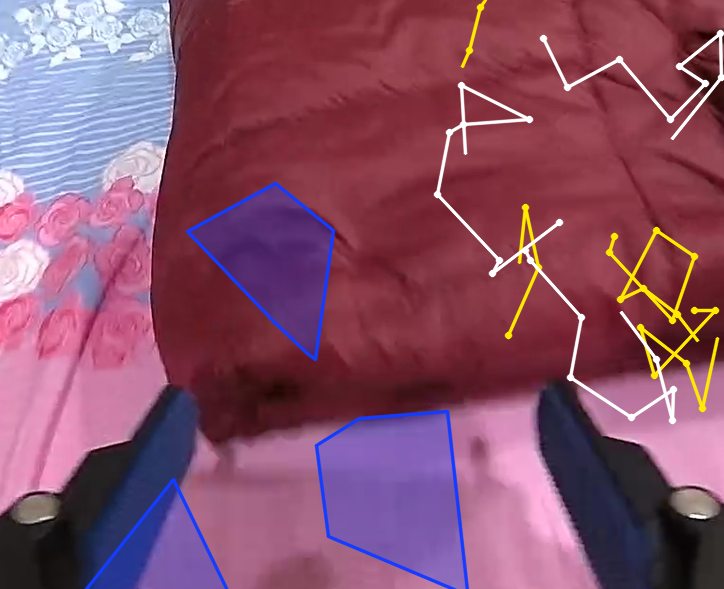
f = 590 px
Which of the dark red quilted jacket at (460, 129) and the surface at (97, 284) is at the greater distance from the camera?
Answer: the surface at (97, 284)
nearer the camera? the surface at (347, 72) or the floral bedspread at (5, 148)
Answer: the surface at (347, 72)
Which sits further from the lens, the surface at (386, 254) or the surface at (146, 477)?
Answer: the surface at (386, 254)
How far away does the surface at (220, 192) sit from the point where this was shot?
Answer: around 14.9 centimetres
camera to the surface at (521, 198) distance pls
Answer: around 13.7 centimetres
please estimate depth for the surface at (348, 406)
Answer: around 15.7 centimetres
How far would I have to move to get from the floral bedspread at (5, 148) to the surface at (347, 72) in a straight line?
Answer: around 23.8 centimetres
